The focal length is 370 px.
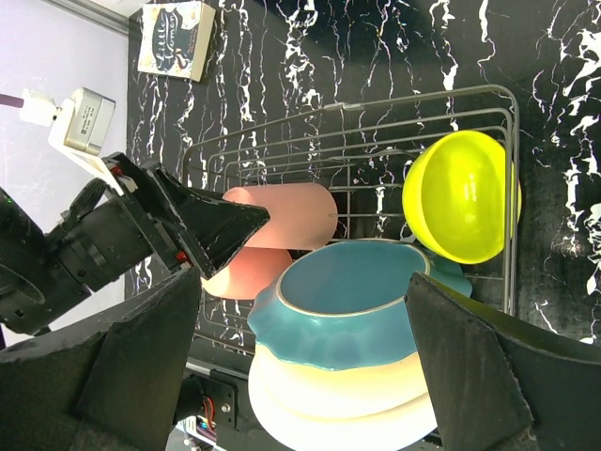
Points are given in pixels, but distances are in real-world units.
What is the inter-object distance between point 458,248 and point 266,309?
0.177m

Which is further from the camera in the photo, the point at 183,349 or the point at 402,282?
the point at 402,282

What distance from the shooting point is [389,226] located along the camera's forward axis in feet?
1.439

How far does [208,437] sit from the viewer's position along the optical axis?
0.633 metres

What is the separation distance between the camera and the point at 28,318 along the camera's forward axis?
25.6 centimetres

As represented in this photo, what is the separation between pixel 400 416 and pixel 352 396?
0.121ft

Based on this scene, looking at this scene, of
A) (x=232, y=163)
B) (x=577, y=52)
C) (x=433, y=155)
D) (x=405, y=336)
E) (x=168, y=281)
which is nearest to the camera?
(x=168, y=281)

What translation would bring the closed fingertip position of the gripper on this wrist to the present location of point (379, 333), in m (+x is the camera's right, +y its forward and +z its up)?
(0.057, 0.120, -0.056)

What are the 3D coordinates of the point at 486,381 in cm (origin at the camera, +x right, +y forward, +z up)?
(4.1, 8.2, -3.4)

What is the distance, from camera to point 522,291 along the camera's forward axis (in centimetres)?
35.2

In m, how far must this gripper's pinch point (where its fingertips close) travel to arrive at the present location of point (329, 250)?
0.250

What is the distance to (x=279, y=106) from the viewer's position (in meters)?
0.550

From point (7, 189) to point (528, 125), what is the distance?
0.841 m

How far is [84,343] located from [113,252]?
0.227m

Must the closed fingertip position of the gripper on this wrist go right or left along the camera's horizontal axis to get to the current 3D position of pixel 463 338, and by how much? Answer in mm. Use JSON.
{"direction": "right", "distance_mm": 43}

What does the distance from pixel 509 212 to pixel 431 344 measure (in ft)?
0.798

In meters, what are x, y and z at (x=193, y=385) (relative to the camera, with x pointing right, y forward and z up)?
(-0.188, 0.622, -0.265)

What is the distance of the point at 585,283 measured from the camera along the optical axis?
32.3 centimetres

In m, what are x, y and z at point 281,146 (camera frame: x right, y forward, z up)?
(-0.034, 0.546, 0.124)

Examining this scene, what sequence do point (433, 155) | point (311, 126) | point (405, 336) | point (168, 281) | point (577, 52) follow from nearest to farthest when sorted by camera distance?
point (168, 281), point (405, 336), point (433, 155), point (577, 52), point (311, 126)

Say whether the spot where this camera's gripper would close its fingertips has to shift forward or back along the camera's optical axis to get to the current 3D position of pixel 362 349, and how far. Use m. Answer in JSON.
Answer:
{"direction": "forward", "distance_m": 0.115}

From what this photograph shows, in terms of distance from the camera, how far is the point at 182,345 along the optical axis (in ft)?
0.420

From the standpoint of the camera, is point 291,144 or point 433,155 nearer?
point 433,155

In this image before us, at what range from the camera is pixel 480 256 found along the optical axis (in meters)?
0.310

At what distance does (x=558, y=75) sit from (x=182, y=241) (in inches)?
14.47

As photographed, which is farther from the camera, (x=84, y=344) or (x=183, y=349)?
(x=183, y=349)

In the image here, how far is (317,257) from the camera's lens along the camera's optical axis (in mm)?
387
